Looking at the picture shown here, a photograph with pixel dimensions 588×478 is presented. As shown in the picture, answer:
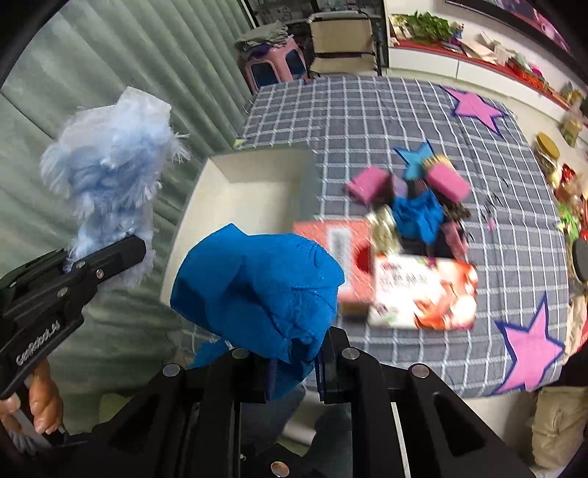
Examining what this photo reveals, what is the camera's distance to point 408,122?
39.9 cm

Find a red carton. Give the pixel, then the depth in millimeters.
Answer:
(346,254), 193 millimeters

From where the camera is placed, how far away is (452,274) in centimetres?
23.4

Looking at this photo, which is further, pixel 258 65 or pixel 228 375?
pixel 258 65

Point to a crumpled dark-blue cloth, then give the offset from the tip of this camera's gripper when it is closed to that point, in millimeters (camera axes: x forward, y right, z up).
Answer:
[257,291], offset (-56, -14, 24)

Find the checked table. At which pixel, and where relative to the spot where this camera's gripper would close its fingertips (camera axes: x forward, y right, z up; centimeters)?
(368, 121), offset (29.4, 15.6, 32.1)

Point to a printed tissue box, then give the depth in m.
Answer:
[423,294], 0.237 m

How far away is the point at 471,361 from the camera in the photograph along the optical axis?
22.8 centimetres

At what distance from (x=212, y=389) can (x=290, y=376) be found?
0.127 feet

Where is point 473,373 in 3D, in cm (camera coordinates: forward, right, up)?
(22.0, 26.1, -17.9)

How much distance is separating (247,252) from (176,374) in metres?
0.05

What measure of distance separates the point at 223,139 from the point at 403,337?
1.24 metres

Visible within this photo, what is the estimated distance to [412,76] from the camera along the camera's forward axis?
116.2 centimetres

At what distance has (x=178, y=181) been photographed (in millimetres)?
862

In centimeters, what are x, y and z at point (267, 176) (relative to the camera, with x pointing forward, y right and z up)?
(42.6, -5.7, 14.7)

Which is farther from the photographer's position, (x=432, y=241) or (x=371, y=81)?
(x=371, y=81)

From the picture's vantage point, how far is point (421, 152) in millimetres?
368

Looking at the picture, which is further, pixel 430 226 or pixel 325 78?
pixel 325 78

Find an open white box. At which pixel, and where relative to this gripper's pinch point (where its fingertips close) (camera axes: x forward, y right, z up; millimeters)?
[254, 199], offset (291, -82, 136)

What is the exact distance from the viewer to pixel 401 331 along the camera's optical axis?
0.28 metres

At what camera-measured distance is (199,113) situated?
0.89m

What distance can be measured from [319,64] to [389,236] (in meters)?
1.38
